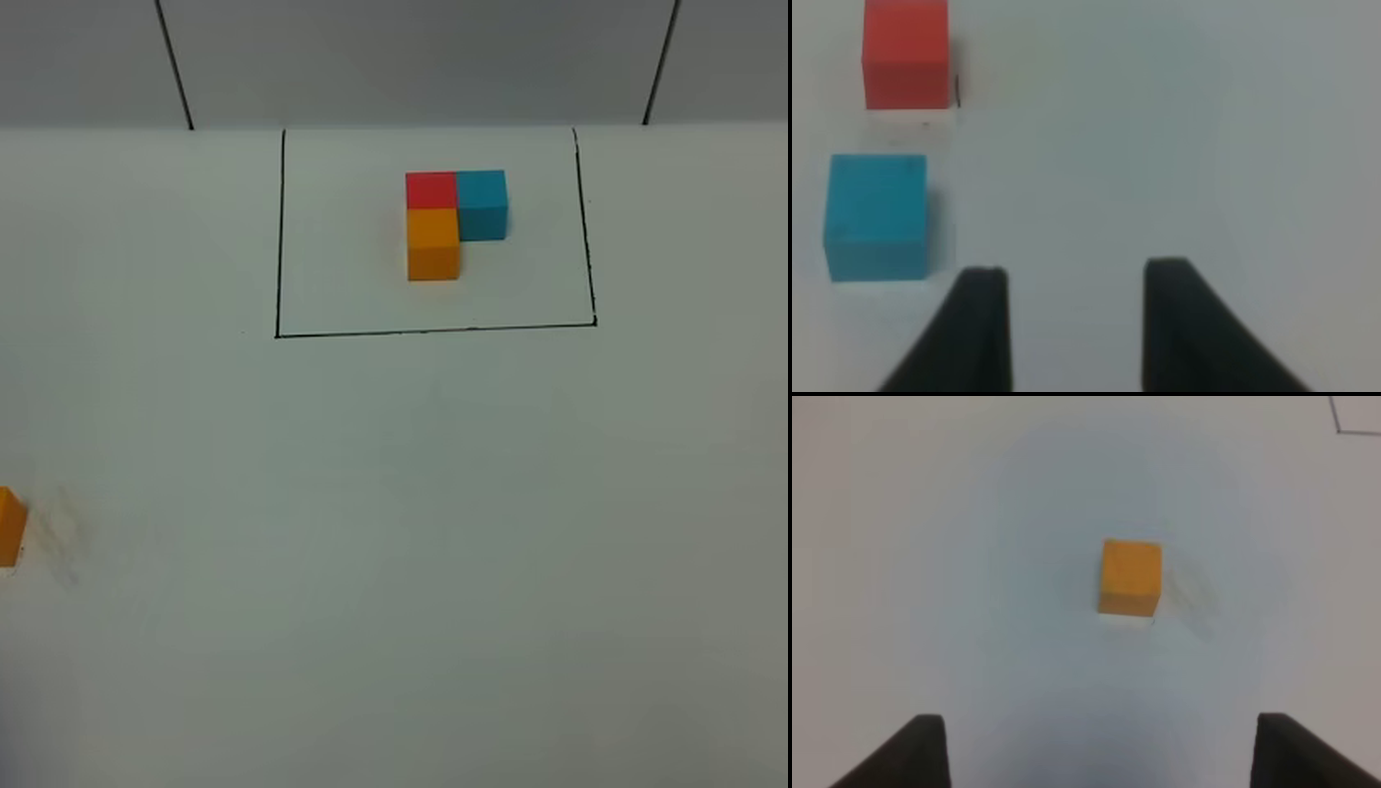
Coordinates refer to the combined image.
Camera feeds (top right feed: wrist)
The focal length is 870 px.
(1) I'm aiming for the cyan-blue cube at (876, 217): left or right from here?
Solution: Left.
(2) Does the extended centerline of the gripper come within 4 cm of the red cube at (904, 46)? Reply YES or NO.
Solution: NO.
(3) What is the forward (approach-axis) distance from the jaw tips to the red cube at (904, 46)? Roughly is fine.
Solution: Estimated 29 cm.
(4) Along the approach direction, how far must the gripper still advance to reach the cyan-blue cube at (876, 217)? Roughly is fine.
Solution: Looks like 21 cm.
